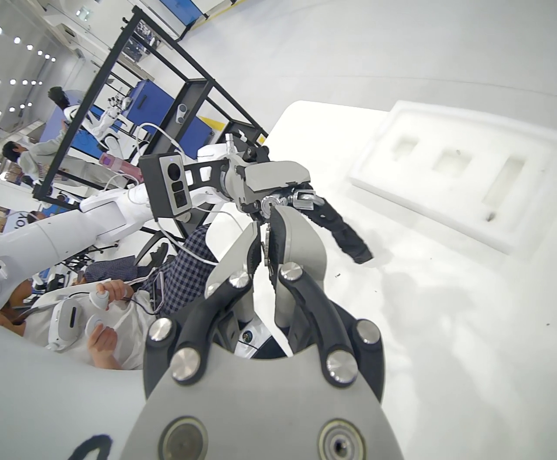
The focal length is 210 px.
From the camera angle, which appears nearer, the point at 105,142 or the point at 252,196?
the point at 252,196

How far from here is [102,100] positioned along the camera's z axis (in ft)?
9.531

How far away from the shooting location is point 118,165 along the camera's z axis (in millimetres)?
1030

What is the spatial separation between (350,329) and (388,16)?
2150 millimetres

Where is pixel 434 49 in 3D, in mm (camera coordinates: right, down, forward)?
(946, -978, 1081)

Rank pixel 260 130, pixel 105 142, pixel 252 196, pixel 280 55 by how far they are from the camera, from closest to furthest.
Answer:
pixel 252 196
pixel 260 130
pixel 280 55
pixel 105 142

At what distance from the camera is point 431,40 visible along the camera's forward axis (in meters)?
1.110

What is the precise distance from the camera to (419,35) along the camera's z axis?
1166 millimetres

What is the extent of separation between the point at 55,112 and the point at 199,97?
5.360 meters

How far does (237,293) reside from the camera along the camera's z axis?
8.0 centimetres

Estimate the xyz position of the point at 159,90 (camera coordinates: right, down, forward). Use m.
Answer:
(-0.933, -1.068, 1.675)

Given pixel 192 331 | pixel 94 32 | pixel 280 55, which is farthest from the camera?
pixel 94 32

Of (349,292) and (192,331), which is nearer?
(192,331)

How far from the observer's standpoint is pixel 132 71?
3800 millimetres

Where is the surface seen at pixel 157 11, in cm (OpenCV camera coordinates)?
(-258.0, -472.9, 432.5)

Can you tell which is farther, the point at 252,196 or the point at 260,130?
the point at 260,130

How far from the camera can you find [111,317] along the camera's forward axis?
2.308 ft

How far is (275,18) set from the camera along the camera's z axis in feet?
7.914

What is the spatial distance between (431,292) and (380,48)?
1.677 metres

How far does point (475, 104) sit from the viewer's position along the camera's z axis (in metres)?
0.878

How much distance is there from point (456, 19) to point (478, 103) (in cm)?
67.4

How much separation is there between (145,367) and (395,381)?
43.3 cm

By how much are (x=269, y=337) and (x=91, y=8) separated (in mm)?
7522
